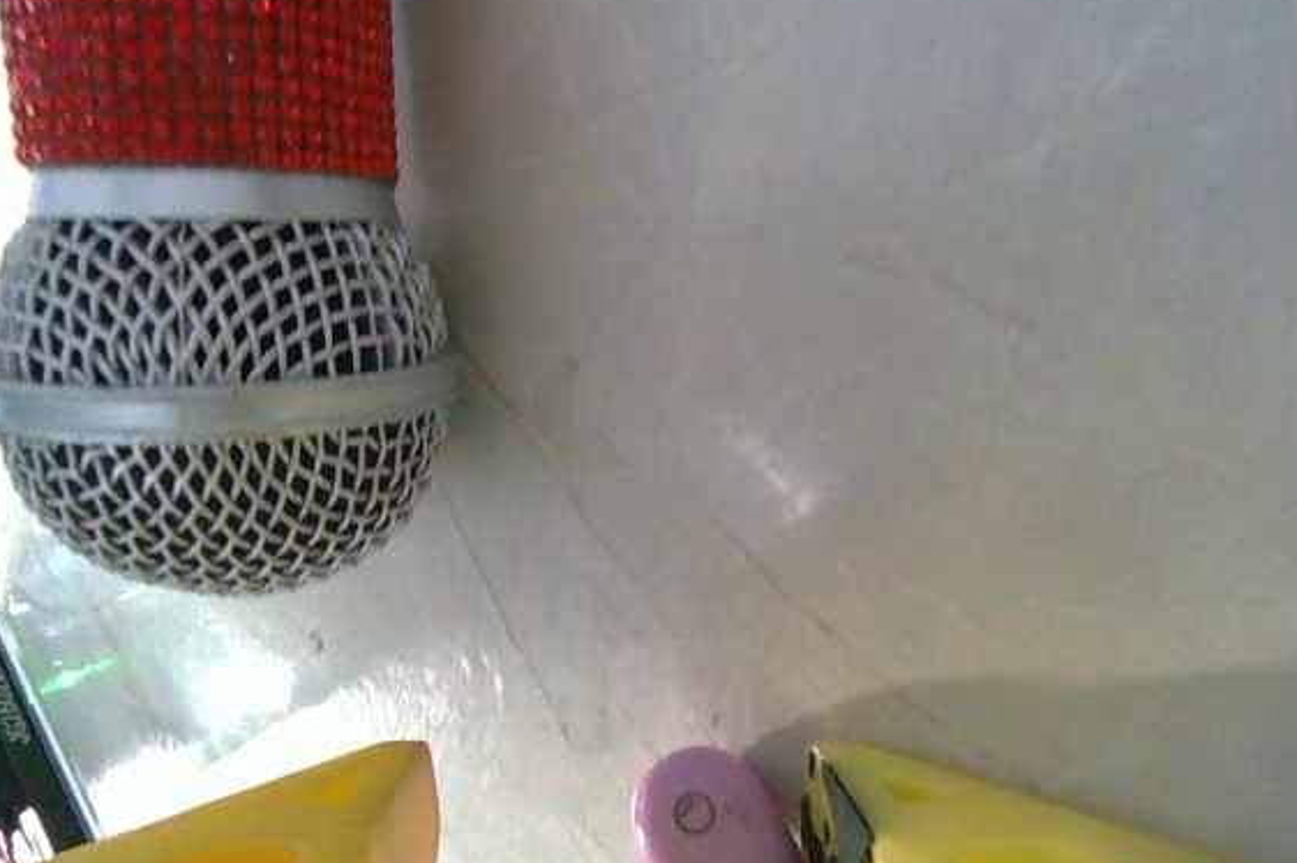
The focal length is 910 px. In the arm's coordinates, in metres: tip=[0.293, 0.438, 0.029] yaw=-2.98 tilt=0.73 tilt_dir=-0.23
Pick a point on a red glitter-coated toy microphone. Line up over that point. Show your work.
Red glitter-coated toy microphone: pixel (218, 370)
Where the gripper would land: (638, 778)
Gap right in the image ~ -0.027 m
Gap up in the image ~ 0.044 m
Image right, in the arm's axes = (cos(yaw), sin(yaw)) = (cos(-2.98), sin(-2.98)) = (-0.987, -0.161)
Image up, in the arm's axes = (-sin(yaw), cos(yaw)) = (0.161, -0.987)
Move = gap right * image right + gap up * image up = -0.027 * (-0.987, -0.161) + 0.044 * (0.161, -0.987) = (0.034, -0.039) m
Target = tip + move = (0.293, 0.438) + (0.034, -0.039) = (0.327, 0.399) m
Length of the move = sqrt(0.034**2 + (-0.039)**2) = 0.052 m
Lined up before the move (within 0.02 m)? 0.052 >= 0.02, so no
